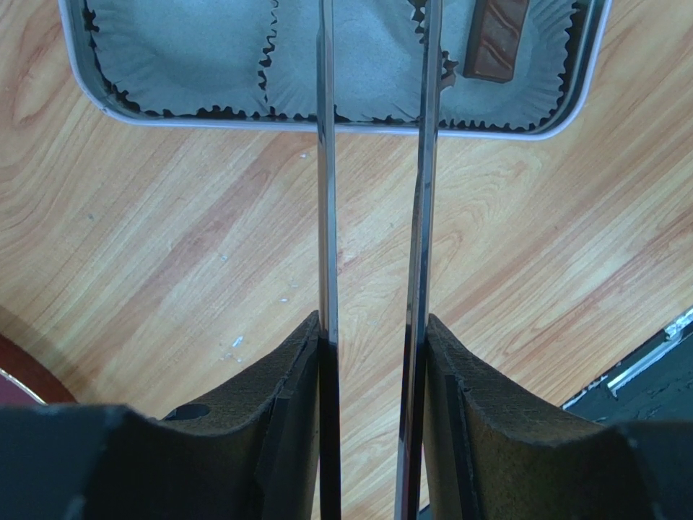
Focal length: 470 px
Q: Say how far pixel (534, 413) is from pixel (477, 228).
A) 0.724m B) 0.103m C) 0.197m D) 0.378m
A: C
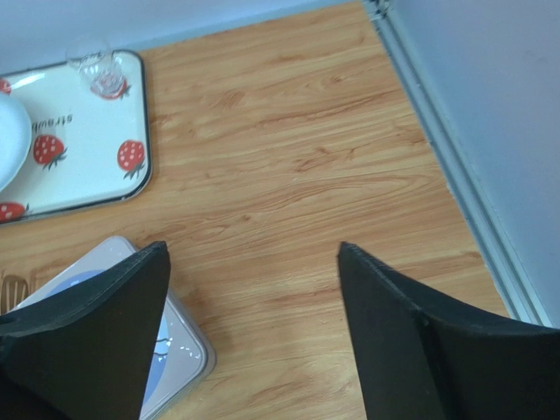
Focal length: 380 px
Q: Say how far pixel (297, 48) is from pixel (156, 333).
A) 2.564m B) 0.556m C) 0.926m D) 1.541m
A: B
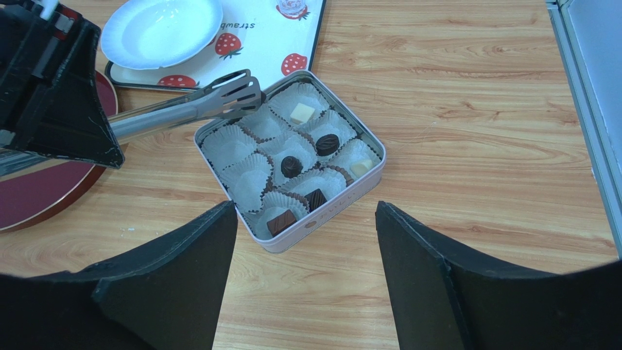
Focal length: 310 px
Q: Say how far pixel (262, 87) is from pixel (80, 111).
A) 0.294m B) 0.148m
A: A
